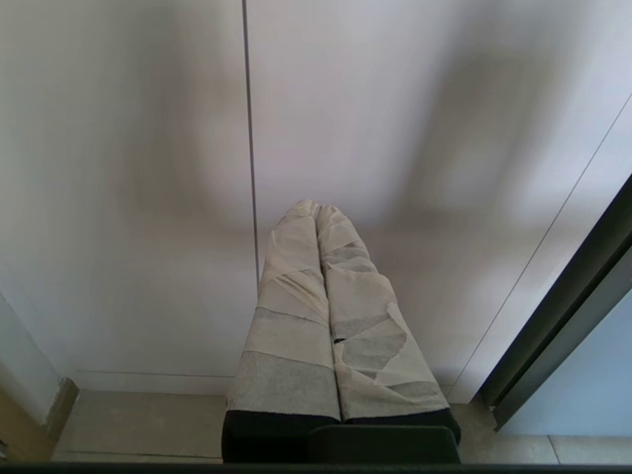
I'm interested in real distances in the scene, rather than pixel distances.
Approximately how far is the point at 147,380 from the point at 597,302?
0.94m

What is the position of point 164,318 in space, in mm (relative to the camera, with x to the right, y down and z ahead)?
(-299, 160, 822)

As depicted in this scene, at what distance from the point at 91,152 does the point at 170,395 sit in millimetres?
735

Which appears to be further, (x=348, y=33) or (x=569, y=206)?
(x=569, y=206)

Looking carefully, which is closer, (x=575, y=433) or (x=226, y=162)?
(x=226, y=162)

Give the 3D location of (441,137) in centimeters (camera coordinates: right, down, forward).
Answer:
(16.1, -13.0, 57.0)

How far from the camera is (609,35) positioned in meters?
0.49

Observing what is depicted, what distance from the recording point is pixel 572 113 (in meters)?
0.56

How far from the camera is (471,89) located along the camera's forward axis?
52.6 centimetres

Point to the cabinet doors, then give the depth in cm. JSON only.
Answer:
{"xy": [119, 164], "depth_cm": 56.4}

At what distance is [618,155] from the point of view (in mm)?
607

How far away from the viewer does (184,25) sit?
0.45 metres

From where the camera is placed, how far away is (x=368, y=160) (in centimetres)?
59.1

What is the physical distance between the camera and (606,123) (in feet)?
1.88

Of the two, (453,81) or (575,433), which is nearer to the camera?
(453,81)

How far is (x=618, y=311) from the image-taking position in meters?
0.72

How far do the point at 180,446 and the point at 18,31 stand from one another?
3.022ft

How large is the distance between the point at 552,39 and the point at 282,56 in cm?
29.6
